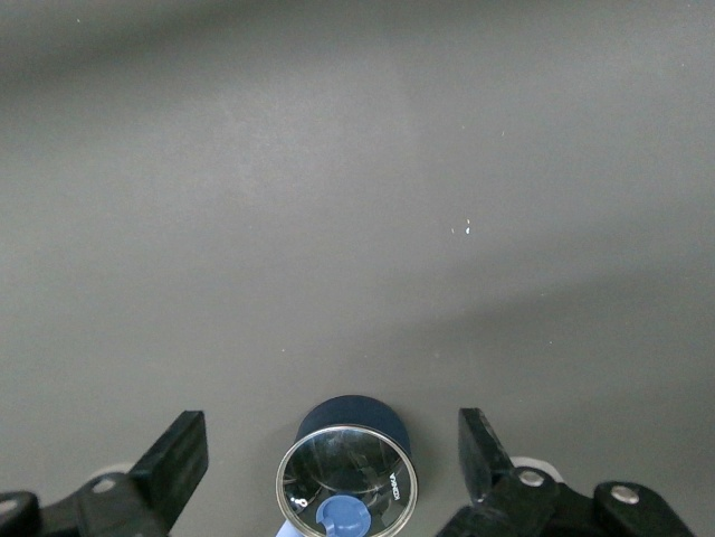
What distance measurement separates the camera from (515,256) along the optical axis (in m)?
0.536

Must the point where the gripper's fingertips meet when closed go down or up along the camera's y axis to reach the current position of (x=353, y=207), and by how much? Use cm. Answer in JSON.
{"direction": "up", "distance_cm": 14.3}

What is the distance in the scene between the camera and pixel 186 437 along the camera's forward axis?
0.446 ft

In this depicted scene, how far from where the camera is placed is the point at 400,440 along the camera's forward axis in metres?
0.540

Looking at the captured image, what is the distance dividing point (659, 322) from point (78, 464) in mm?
824

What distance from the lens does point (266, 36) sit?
1.629 ft

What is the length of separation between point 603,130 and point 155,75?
1.745ft

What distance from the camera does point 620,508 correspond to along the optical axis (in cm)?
9.2

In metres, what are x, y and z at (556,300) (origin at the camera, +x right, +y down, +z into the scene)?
(0.247, 0.034, 0.544)

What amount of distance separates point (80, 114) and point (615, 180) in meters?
0.650

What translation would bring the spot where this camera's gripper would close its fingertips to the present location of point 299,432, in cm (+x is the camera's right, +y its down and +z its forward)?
(-7.0, 14.6, 40.1)

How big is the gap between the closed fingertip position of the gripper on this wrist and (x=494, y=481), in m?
0.069

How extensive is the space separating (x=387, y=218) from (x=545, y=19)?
0.929 ft

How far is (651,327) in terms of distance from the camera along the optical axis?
0.546 meters

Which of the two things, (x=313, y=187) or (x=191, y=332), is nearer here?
(x=313, y=187)

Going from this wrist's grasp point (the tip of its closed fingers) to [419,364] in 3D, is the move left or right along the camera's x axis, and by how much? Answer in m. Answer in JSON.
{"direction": "right", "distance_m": 0.087}

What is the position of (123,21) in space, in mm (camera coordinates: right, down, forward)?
(-277, -293, 500)

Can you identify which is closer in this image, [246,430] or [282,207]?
[282,207]

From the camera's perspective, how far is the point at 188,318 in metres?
0.572

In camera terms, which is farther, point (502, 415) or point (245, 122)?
point (502, 415)

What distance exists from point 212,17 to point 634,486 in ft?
1.883

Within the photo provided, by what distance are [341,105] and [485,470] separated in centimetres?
46.8

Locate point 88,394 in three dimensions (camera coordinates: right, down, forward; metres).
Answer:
(-0.382, 0.170, 0.602)

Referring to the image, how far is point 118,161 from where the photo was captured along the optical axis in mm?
534

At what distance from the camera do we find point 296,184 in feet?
1.737
